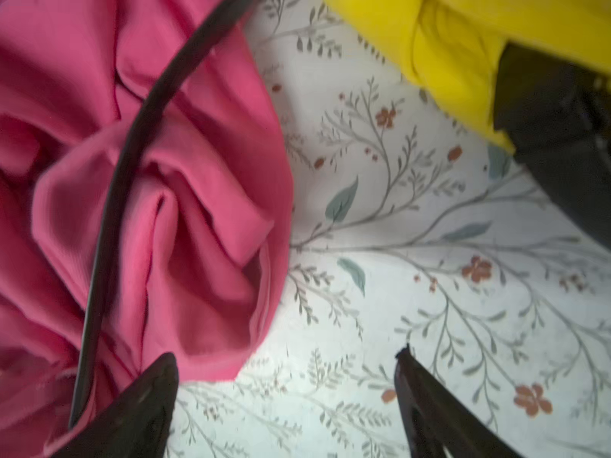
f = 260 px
<question>how far do the fingers have to go forward to get to the yellow cloth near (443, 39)
A: 107mm
B: 58mm
C: 32mm
D: 17mm</question>
<answer>A</answer>
<question>Which horizontal and vertical shift centers the end effector on the yellow cloth?
A: left 85mm and up 110mm
B: right 85mm and down 110mm
C: left 85mm and down 110mm
D: right 85mm and up 110mm</question>
<answer>D</answer>
